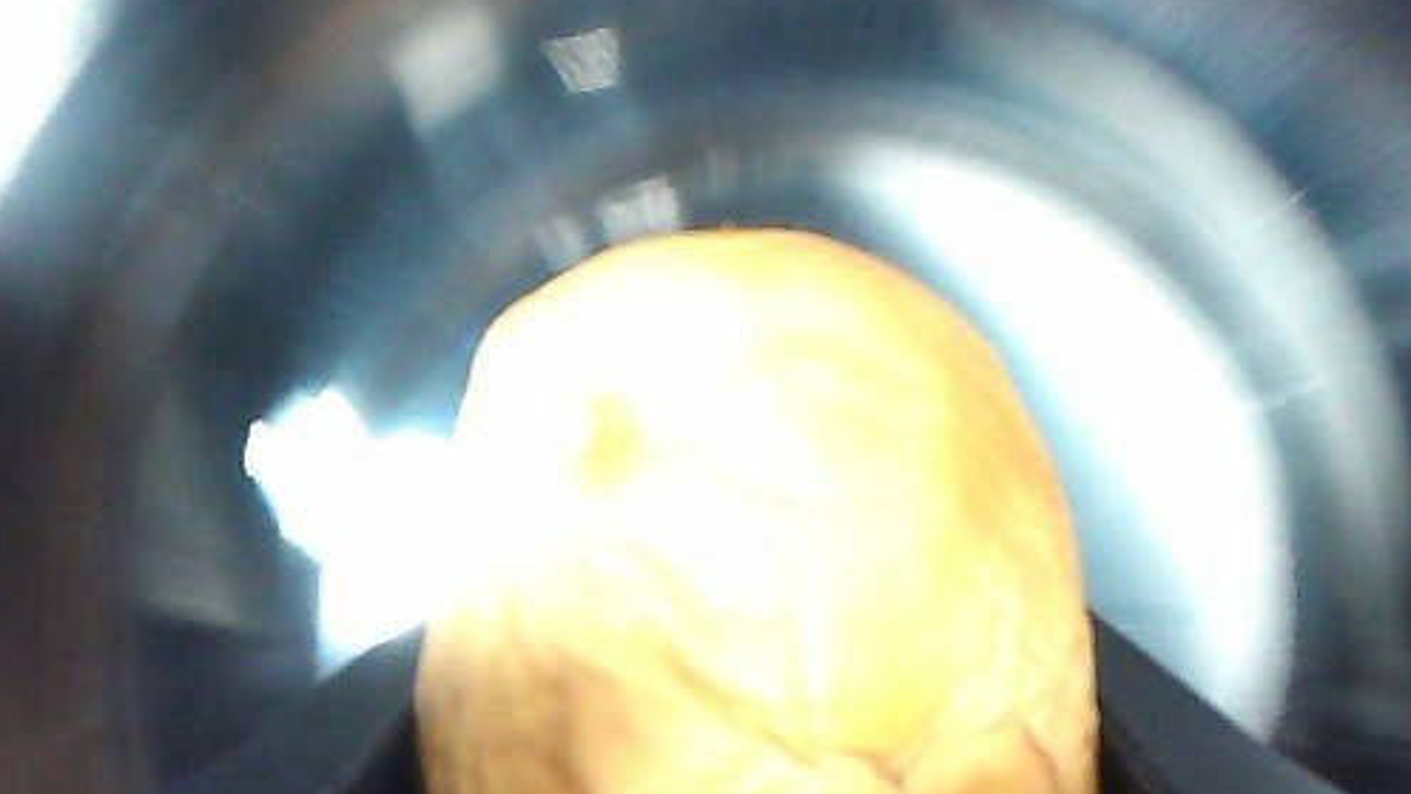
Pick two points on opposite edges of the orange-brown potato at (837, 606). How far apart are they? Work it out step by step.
Actual span ≈ 4.8 cm
Edge pixels: (439, 606), (1085, 606)
Span in the image = 1085 − 439 = 646 px
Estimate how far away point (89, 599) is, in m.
0.151
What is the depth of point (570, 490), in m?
0.089
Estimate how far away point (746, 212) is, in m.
0.175
